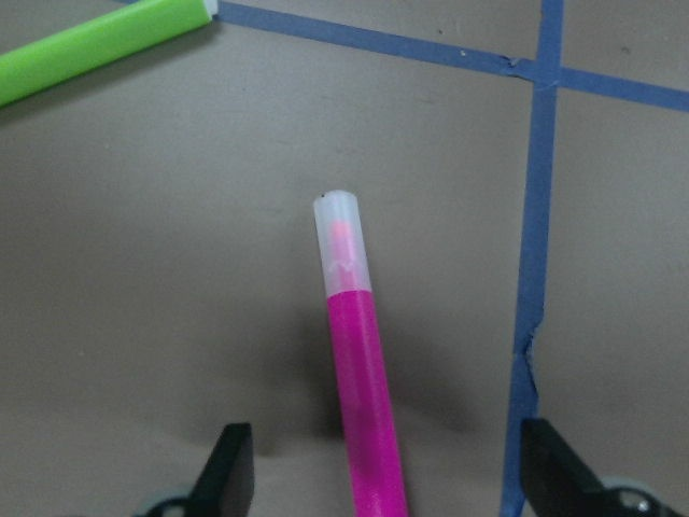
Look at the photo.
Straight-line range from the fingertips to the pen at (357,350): 0.030 meters.
